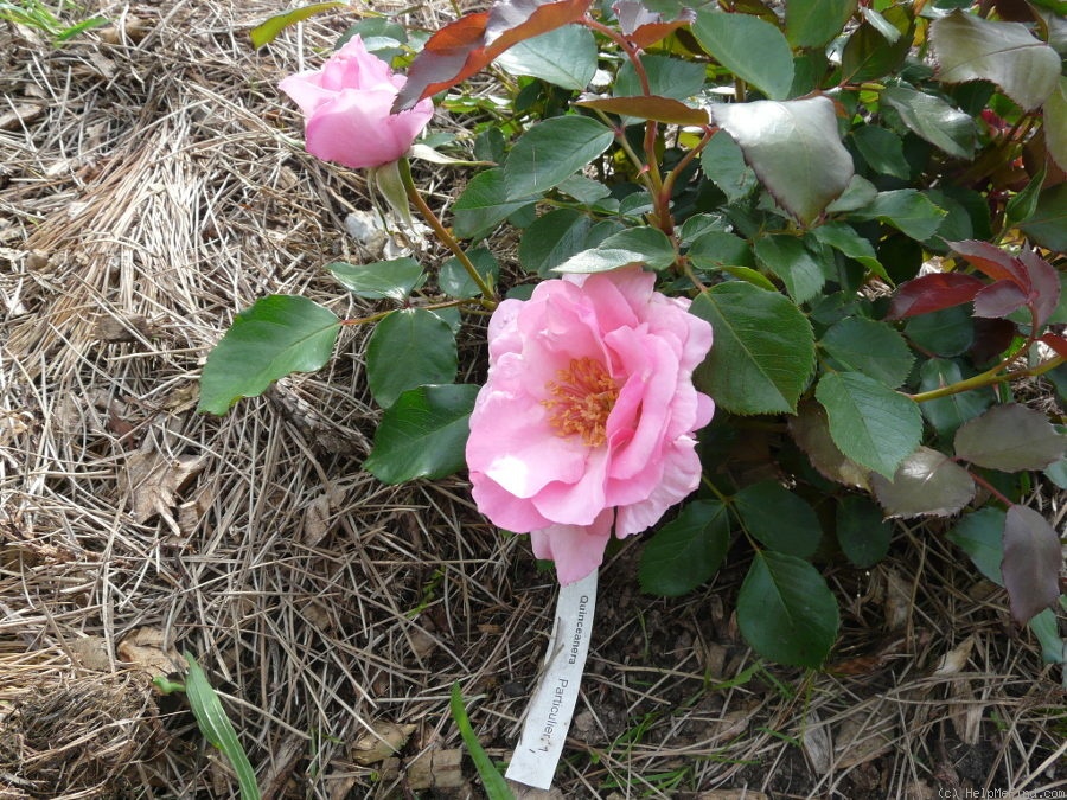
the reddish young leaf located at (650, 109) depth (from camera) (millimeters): 336
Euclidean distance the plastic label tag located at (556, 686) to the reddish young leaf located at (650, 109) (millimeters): 246
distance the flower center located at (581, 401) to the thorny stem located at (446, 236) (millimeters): 101
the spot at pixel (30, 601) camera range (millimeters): 480
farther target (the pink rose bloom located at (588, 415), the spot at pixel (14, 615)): spot at pixel (14, 615)
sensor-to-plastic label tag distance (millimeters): 445
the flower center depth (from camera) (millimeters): 388
